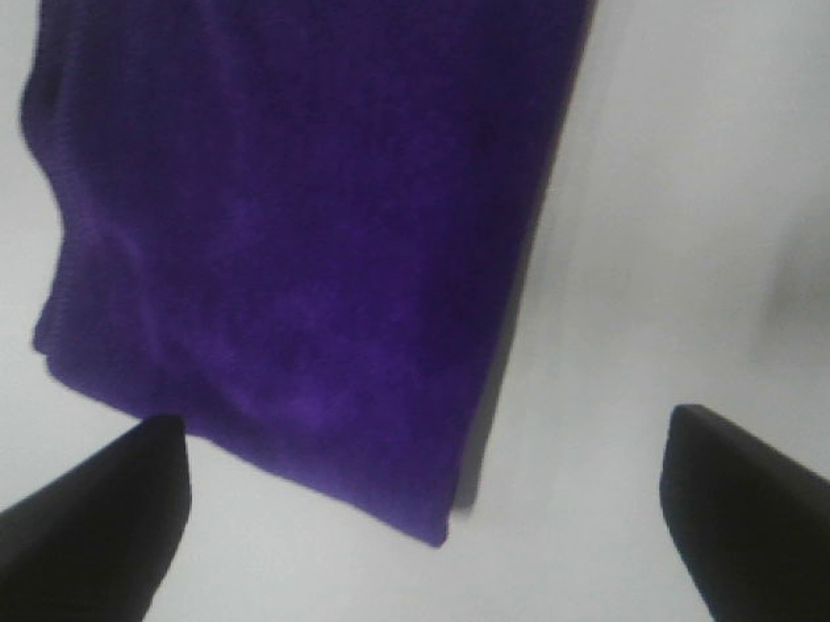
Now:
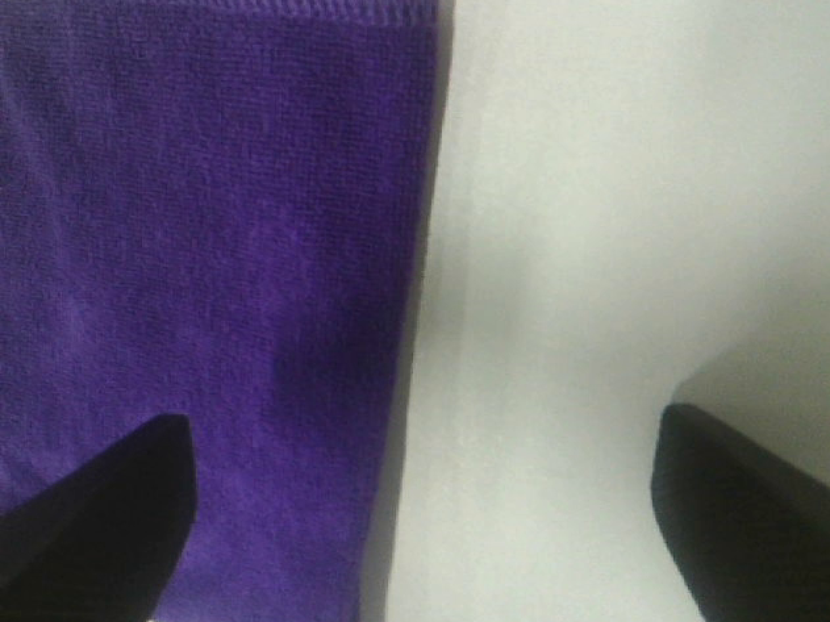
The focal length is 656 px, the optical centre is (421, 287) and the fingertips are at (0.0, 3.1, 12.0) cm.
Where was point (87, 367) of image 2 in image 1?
[248, 258]
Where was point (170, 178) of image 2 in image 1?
[347, 95]
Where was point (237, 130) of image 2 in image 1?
[414, 54]
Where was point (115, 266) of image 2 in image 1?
[286, 171]
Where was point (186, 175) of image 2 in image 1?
[362, 93]
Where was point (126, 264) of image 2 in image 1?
[297, 169]
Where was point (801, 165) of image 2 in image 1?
out of view
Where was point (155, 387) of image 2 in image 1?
[309, 274]
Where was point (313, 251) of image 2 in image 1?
[465, 156]
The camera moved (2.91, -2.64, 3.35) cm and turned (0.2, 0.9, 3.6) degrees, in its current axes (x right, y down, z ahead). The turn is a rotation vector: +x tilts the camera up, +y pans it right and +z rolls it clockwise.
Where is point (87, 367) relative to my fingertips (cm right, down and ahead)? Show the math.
In image 1: (248, 258)
Lens distortion: small
Corrected for the turn = (248, 258) rotated by (-0.2, -0.9, -3.6) degrees = (236, 271)
Disparity in x = 236 − 87 = 149 px
Pixels from centre = 236 − 421 = -185 px
Depth = (focal length × move right − pixels from centre × move ahead) ÷ disparity = (656 × 2.91 − (-185) × 3.35) ÷ 149 = (1908.96 − (-619.75)) ÷ 149 = 2528.71 ÷ 149 = 17.0 cm
Right of the camera = (x − centre x) × depth ÷ focal length = (87 − 421) × 17.0 ÷ 656 = -8.7 cm
Down from the camera = (y − centre y) × depth ÷ focal length = (367 − 287) × 17.0 ÷ 656 = 2.1 cm
Offset = (right, down, depth) − fingertips = (-8.7, 2.1, 17.0) − (0.0, 3.1, 12.0) = (-8.7, -1.0, 5.0) cm
Would closing now pinch that exact spot? no
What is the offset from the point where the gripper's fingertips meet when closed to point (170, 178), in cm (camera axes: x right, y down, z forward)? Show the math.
In image 1: (347, 95)
Lens distortion: small
Corrected for the turn = (347, 95) rotated by (-0.2, -0.9, -3.6) degrees = (325, 102)
Disparity in x = 325 − 170 = 155 px
Pixels from centre = 325 − 421 = -96 px
Depth = (focal length × move right − pixels from centre × move ahead) ÷ disparity = (656 × 2.91 − (-96) × 3.35) ÷ 155 = (1908.96 − (-321.6)) ÷ 155 = 2230.56 ÷ 155 = 14.4 cm
Right of the camera = (x − centre x) × depth ÷ focal length = (170 − 421) × 14.4 ÷ 656 = -5.5 cm
Down from the camera = (y − centre y) × depth ÷ focal length = (178 − 287) × 14.4 ÷ 656 = -2.4 cm
Offset = (right, down, depth) − fingertips = (-5.5, -2.4, 14.4) − (0.0, 3.1, 12.0) = (-5.5, -5.5, 2.4) cm
Would closing now pinch that exact spot? no
